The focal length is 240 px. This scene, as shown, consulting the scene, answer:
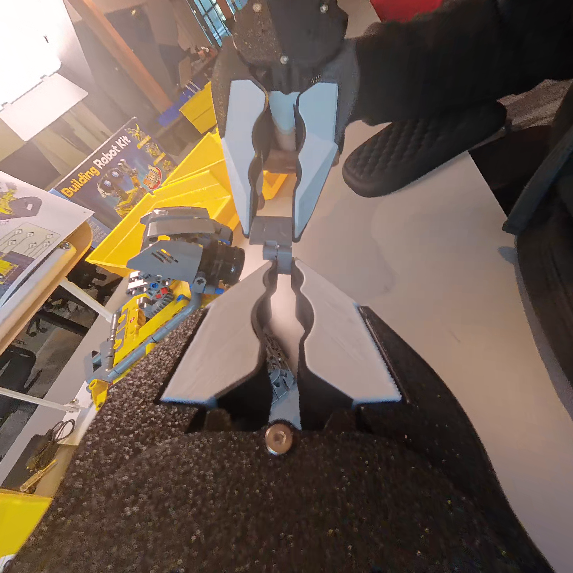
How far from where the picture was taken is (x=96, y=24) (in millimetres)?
2556

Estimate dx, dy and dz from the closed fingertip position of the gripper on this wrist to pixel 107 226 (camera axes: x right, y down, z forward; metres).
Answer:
(-0.443, -0.135, 0.441)

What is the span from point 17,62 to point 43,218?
439mm

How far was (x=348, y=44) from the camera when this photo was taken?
15.6 centimetres

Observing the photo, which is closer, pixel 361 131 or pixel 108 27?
pixel 361 131

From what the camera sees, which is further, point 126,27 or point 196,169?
point 126,27

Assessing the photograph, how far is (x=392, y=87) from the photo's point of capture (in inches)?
9.92

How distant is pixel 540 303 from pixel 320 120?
177mm

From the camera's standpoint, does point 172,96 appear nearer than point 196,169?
No

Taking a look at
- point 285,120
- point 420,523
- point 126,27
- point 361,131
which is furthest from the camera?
point 126,27

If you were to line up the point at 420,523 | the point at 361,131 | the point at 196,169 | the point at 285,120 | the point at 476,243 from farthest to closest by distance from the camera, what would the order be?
the point at 196,169 → the point at 361,131 → the point at 476,243 → the point at 285,120 → the point at 420,523

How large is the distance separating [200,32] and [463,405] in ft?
20.52

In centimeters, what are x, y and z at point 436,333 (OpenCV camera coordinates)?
(11.6, 3.6, 18.6)

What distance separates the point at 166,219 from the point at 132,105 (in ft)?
2.23

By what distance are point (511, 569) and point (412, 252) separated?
0.764 feet

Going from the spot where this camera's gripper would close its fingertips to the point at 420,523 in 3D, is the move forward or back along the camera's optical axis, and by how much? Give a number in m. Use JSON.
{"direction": "back", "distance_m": 0.112}

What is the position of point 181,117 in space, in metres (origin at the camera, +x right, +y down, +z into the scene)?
(-0.392, -0.632, 0.897)

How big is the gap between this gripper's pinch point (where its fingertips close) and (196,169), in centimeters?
59.0

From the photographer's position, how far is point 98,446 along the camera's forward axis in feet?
0.18

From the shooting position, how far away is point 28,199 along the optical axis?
1.077ft

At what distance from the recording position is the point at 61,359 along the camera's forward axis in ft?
7.66

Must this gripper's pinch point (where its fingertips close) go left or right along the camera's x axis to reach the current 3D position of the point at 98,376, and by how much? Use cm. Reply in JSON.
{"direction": "left", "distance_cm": 14.6}

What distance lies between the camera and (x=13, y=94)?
511 mm

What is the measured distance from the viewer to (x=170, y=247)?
0.480 feet

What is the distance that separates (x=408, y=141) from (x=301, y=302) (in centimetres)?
31.6

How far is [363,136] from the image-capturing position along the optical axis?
1.374 feet

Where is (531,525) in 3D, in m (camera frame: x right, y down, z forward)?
(0.119, 0.116, 0.116)
